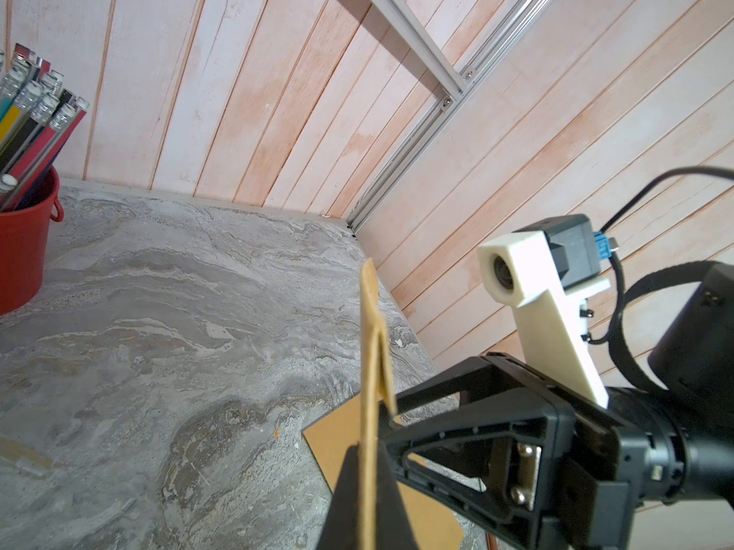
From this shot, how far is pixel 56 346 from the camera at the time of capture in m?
0.273

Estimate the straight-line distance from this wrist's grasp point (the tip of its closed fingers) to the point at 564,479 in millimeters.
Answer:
97

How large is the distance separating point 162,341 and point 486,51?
0.729 meters

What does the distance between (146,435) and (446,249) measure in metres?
0.623

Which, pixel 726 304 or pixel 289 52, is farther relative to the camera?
pixel 289 52

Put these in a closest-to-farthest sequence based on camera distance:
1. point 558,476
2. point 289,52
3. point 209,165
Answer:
point 558,476, point 289,52, point 209,165

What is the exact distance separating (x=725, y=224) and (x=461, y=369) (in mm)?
592

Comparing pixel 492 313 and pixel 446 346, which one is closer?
pixel 492 313

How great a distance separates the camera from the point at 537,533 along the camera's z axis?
13.0 cm

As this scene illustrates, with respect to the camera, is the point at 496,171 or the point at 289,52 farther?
the point at 496,171

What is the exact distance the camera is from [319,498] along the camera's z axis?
33.8cm

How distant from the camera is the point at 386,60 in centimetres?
54.9

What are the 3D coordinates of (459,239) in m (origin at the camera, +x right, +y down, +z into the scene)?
(0.212, -0.077, 0.708)

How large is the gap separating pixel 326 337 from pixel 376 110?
0.430 metres

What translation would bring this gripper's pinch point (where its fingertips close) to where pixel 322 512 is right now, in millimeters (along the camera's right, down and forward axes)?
(-48, 190, 237)

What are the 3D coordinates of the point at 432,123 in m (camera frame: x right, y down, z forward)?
(0.147, -0.321, 0.702)

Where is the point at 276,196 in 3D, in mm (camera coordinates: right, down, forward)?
(-186, -151, 635)

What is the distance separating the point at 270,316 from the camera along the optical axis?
45.1 centimetres

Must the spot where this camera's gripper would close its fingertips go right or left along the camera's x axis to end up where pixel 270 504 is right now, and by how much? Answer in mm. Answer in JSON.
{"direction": "left", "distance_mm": 96}

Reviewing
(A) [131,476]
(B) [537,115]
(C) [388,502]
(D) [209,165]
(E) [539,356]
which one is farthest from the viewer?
(B) [537,115]

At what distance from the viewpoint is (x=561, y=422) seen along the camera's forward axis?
132 mm

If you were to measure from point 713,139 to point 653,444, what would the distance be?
591 millimetres

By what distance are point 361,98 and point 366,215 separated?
11.33 inches

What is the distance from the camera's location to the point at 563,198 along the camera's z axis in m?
0.595

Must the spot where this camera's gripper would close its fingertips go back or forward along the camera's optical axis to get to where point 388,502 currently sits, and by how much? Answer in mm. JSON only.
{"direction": "back", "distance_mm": 25}

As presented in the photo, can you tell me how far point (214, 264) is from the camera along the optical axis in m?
0.440

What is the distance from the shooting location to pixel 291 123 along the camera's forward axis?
1.757 feet
